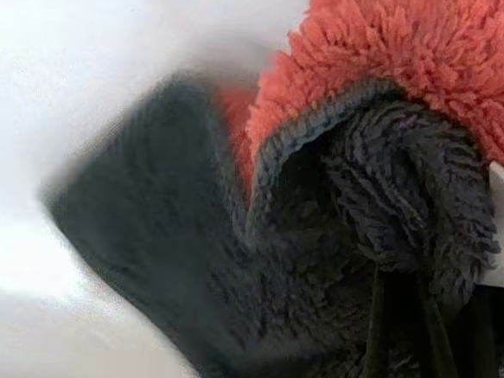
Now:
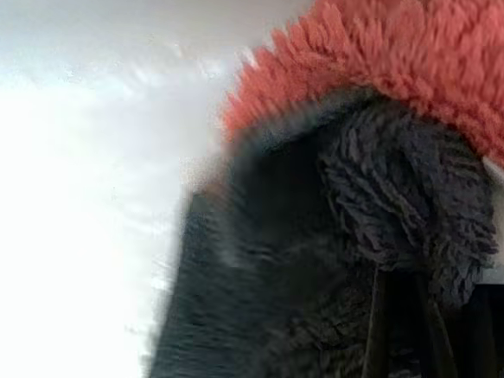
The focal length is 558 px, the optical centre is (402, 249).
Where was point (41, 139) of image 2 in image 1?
out of view
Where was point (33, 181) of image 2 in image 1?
out of view
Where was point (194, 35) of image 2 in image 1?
out of view
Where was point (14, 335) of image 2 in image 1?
out of view
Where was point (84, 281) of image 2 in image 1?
out of view
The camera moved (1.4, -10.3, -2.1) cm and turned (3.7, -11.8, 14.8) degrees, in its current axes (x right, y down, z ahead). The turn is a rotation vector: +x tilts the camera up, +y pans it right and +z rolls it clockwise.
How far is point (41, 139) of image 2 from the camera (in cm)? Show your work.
In image 1: out of view, so can't triangulate
Depth ≈ 16.1 cm
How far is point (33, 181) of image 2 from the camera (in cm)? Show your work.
In image 1: out of view, so can't triangulate
Depth ≈ 16.4 cm
